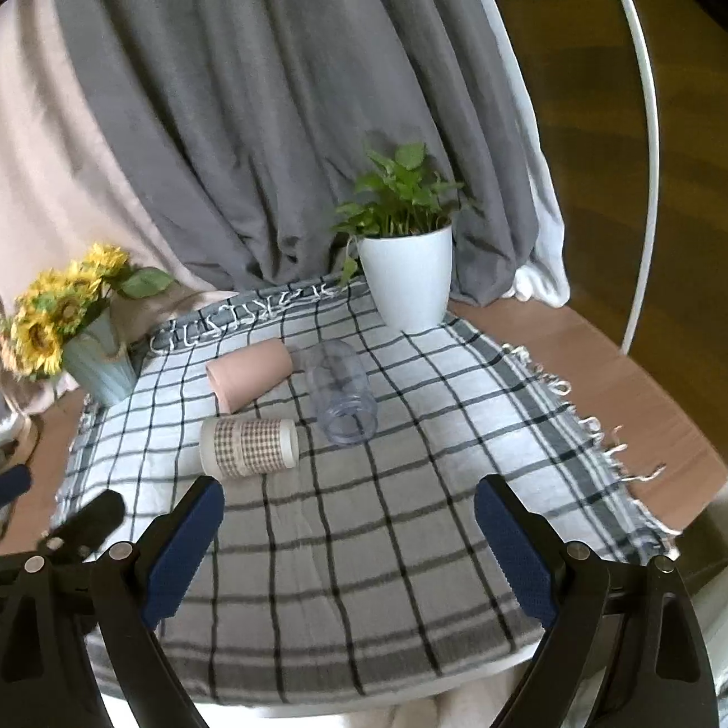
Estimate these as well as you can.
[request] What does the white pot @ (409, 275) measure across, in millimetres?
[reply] Maybe 122 mm.
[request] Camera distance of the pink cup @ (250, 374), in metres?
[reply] Maybe 0.428 m.
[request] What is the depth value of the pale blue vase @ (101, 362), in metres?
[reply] Looks like 0.476 m.
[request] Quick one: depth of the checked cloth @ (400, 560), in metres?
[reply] Around 0.262 m.
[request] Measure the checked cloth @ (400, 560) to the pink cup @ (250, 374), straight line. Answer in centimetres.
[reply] ~28.7 cm
